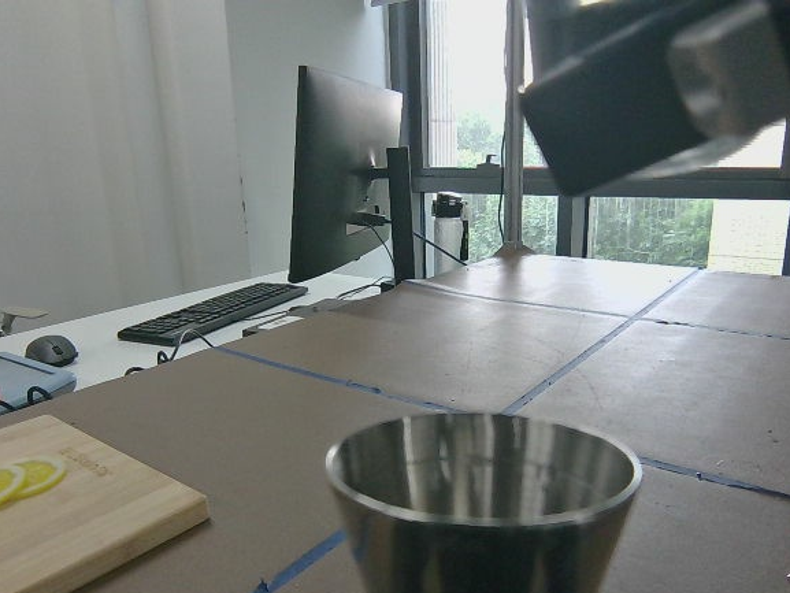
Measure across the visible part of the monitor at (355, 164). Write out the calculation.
Real size ~ 31.0 cm
Edges: (351, 260), (359, 81)
Size in pixels = sqrt((359 - 351)**2 + (260 - 81)**2) = 179 px
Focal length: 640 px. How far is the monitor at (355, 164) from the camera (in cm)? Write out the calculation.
Depth = focal length * real size / size in pixels = 640 * 31.0 / 179 = 110.8 cm
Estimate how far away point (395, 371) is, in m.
0.70
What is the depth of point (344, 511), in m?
0.22
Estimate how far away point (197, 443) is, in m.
0.54
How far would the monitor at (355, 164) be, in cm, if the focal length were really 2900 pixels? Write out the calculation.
Depth = focal length * real size / size in pixels = 2900 * 31.0 / 179 = 502.2 cm
